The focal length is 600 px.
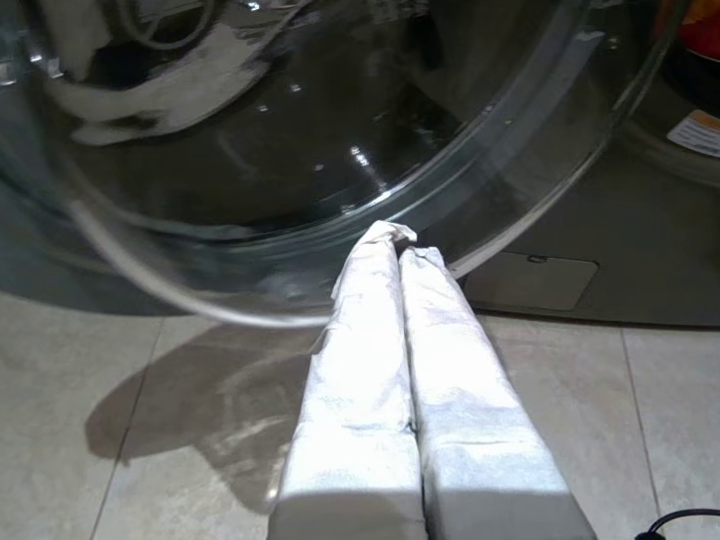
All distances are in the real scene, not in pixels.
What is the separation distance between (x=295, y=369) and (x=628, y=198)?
46.4 centimetres

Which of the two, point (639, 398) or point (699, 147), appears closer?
point (699, 147)

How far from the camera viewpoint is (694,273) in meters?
0.784

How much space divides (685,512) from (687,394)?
16.9cm

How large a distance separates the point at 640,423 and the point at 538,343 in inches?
6.59

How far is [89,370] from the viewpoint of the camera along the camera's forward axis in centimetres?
79.6

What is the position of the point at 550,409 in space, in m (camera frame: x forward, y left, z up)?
(0.803, -0.253, -0.185)

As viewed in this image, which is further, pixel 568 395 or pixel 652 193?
pixel 568 395

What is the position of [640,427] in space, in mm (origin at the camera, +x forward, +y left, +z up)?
(794, -368, -207)

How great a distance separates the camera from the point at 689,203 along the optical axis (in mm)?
689

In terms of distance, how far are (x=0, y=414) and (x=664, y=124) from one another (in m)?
0.858

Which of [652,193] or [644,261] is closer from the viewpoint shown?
[652,193]

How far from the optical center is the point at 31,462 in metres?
0.713

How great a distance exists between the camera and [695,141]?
65.8 centimetres

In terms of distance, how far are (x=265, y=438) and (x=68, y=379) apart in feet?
0.918

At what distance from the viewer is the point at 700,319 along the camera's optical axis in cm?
86.2

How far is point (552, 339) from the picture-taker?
87.1 cm

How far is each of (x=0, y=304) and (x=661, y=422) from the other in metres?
0.936

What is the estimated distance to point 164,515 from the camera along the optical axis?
0.687 metres

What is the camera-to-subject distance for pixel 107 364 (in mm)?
803

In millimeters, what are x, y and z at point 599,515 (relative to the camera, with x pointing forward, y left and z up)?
(720, -288, -295)
